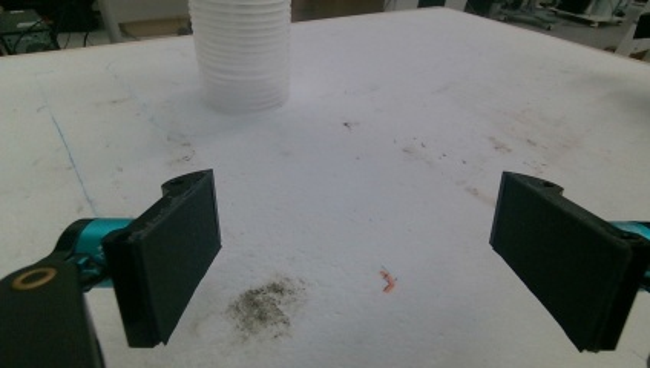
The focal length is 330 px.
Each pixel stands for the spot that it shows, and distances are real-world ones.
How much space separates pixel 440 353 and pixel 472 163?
142 mm

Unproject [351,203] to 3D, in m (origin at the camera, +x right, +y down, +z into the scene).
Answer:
(0.015, 0.011, 0.185)

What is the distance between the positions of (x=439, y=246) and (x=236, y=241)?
9.9 centimetres

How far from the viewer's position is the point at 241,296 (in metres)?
0.135

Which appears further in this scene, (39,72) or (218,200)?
(39,72)

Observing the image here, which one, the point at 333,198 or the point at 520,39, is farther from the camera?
the point at 520,39

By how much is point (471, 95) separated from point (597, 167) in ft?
0.401

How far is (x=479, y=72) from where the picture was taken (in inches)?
14.73

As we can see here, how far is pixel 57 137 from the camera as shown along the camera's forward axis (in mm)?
207

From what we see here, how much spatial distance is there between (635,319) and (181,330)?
0.187 m

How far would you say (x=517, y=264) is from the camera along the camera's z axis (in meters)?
0.093

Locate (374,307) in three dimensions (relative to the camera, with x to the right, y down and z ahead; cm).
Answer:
(2.0, 5.1, 13.7)

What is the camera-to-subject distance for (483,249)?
167 mm

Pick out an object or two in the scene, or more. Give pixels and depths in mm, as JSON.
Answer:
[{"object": "small orange scrap", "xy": [388, 281], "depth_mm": 147}]

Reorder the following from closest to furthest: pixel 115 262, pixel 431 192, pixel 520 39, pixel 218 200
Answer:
1. pixel 115 262
2. pixel 218 200
3. pixel 431 192
4. pixel 520 39

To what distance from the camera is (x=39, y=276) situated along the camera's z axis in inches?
2.42

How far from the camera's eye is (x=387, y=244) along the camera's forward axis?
0.539ft

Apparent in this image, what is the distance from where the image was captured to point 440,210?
18.7 cm
